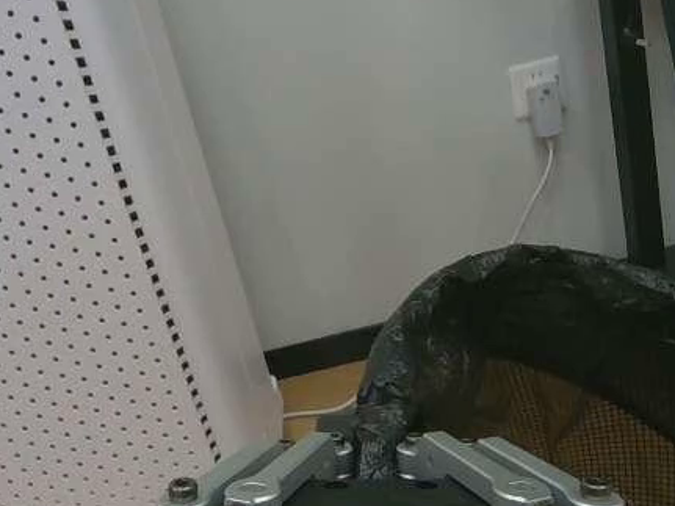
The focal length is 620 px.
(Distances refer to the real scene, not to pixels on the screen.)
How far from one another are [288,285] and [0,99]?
653mm

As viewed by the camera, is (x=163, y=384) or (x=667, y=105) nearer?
(x=163, y=384)

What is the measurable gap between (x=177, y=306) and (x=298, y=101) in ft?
1.836

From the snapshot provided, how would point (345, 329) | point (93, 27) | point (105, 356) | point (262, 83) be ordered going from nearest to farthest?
1. point (93, 27)
2. point (105, 356)
3. point (262, 83)
4. point (345, 329)

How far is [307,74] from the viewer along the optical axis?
1.006 metres

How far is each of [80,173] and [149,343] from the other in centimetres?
15.6

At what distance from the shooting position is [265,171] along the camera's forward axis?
3.412 feet

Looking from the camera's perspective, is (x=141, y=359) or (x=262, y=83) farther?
(x=262, y=83)

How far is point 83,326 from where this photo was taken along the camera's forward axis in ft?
1.743

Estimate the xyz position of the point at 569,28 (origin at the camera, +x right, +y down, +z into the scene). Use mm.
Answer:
(371, -358, 1005)

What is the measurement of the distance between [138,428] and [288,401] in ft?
1.624

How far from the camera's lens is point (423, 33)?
998 mm

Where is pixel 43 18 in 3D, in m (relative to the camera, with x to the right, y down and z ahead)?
(-0.224, -0.178, 0.474)

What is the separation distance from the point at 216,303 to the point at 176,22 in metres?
0.560

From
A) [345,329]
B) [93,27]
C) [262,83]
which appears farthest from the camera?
[345,329]

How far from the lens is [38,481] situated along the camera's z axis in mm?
562

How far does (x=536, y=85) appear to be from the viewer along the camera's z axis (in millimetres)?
1005

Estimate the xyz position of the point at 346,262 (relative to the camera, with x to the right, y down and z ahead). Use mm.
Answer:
(15, 18, 1082)

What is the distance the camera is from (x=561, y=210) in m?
1.074

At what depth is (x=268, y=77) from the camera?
3.296ft

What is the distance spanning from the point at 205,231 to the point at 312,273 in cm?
44.0

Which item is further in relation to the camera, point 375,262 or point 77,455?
point 375,262

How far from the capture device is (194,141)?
736 millimetres
